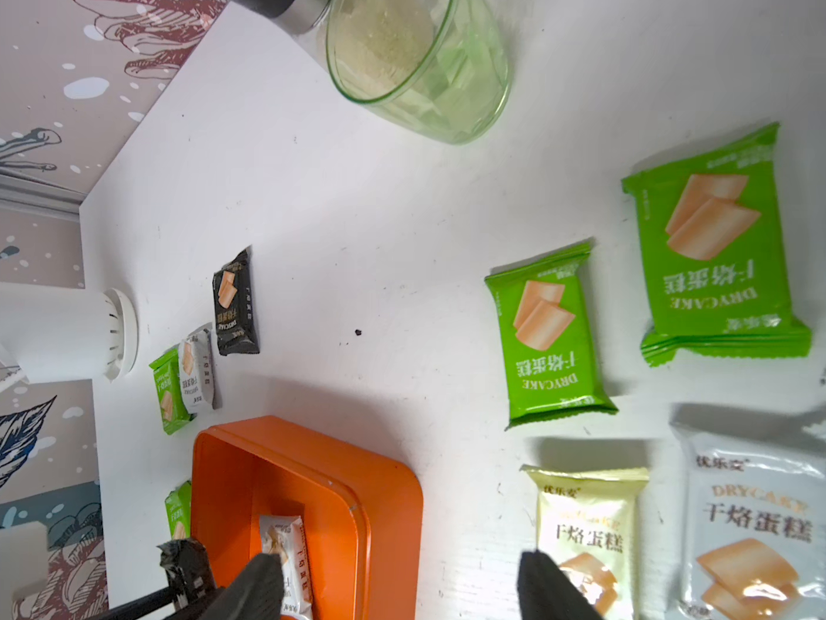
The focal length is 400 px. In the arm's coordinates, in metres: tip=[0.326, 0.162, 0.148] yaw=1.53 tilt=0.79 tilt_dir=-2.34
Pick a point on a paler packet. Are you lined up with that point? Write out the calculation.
Paler packet: at (584, 503)
Going straight down, the gripper lands at: (558, 460)
Error right in the image ≈ 0.016 m
Error up in the image ≈ -0.013 m
Image right, in the arm's axes = (cos(yaw), sin(yaw)) = (cos(1.53), sin(1.53)) = (0.041, 0.999)
Image up, in the arm's axes = (-sin(yaw), cos(yaw)) = (-0.999, 0.041)
Move = error right · image right + error up · image up = 0.016 · (0.041, 0.999) + (-0.013) · (-0.999, 0.041) = (0.014, 0.015) m
New position = tip + move = (0.326, 0.162) + (0.014, 0.015) = (0.340, 0.177) m
Distance to move = √(0.014² + 0.015²) = 0.021 m
Lined up (within 0.02 m)? 0.021 ≥ 0.02, so no
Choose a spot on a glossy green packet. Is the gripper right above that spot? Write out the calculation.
Glossy green packet: at (709, 226)
Going straight down, the gripper lands at: (558, 460)
Error right in the image ≈ 0.062 m
Error up in the image ≈ 0.099 m
Image right, in the arm's axes = (cos(yaw), sin(yaw)) = (cos(1.53), sin(1.53)) = (0.041, 0.999)
Image up, in the arm's axes = (-sin(yaw), cos(yaw)) = (-0.999, 0.041)
Move = error right · image right + error up · image up = 0.062 · (0.041, 0.999) + 0.099 · (-0.999, 0.041) = (-0.096, 0.066) m
New position = tip + move = (0.326, 0.162) + (-0.096, 0.066) = (0.230, 0.228) m
Distance to move = √((-0.096)² + 0.066²) = 0.116 m
Lined up (within 0.02 m)? 0.116 ≥ 0.02, so no
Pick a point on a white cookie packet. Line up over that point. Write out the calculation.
White cookie packet: at (760, 508)
Going straight down, the gripper lands at: (558, 460)
Error right in the image ≈ 0.076 m
Error up in the image ≈ -0.003 m
Image right, in the arm's axes = (cos(yaw), sin(yaw)) = (cos(1.53), sin(1.53)) = (0.041, 0.999)
Image up, in the arm's axes = (-sin(yaw), cos(yaw)) = (-0.999, 0.041)
Move = error right · image right + error up · image up = 0.076 · (0.041, 0.999) + (-0.003) · (-0.999, 0.041) = (0.006, 0.076) m
New position = tip + move = (0.326, 0.162) + (0.006, 0.076) = (0.332, 0.238) m
Distance to move = √(0.006² + 0.076²) = 0.076 m
Already lined up (within 0.02 m)? 0.076 ≥ 0.02, so no
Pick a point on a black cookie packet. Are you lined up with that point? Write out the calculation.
Black cookie packet: at (236, 334)
Going straight down, the gripper lands at: (558, 460)
Error right in the image ≈ -0.276 m
Error up in the image ≈ 0.068 m
Image right, in the arm's axes = (cos(yaw), sin(yaw)) = (cos(1.53), sin(1.53)) = (0.041, 0.999)
Image up, in the arm's axes = (-sin(yaw), cos(yaw)) = (-0.999, 0.041)
Move = error right · image right + error up · image up = -0.276 · (0.041, 0.999) + 0.068 · (-0.999, 0.041) = (-0.079, -0.273) m
New position = tip + move = (0.326, 0.162) + (-0.079, -0.273) = (0.247, -0.111) m
Distance to move = √((-0.079)² + (-0.273)²) = 0.284 m
Lined up (within 0.02 m)? 0.284 ≥ 0.02, so no
